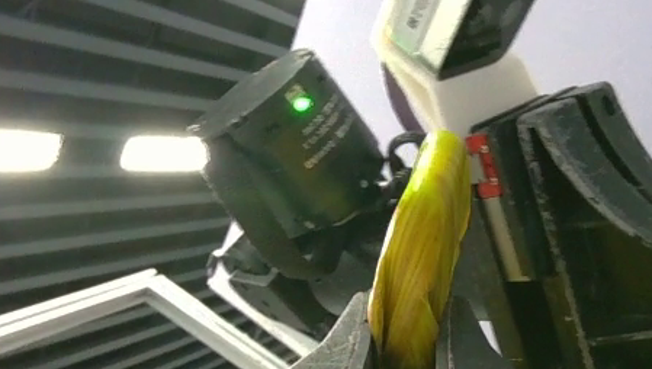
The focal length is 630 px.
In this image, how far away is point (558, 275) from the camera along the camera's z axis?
0.189 meters

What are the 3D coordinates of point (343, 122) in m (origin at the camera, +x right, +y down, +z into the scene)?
(0.007, -0.023, 0.244)

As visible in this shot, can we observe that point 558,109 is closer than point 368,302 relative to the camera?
No

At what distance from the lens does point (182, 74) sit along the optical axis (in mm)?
2937

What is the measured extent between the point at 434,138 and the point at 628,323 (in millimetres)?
110

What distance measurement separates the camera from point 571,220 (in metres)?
0.188

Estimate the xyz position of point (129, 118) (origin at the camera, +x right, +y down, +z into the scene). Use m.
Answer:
(-0.790, -0.267, 2.812)

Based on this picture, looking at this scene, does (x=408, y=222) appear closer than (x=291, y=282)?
Yes

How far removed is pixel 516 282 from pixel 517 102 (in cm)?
6.1

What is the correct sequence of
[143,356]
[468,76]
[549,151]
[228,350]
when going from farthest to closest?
[143,356]
[228,350]
[468,76]
[549,151]

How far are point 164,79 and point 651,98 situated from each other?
2.482 meters

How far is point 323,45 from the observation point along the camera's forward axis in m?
0.864

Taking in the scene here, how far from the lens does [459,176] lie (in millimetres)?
124

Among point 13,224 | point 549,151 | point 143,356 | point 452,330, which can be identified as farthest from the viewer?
point 143,356

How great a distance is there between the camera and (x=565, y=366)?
0.198 m

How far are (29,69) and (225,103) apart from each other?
7.727 ft

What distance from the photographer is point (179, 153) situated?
10.252ft

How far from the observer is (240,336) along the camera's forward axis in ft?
3.172

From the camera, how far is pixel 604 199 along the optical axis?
176 millimetres

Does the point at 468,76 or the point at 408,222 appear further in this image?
the point at 468,76

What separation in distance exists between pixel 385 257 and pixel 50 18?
2.499 metres

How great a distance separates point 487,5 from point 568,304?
0.312ft

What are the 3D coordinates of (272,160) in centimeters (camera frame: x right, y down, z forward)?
(-1.8, -0.8, 23.7)
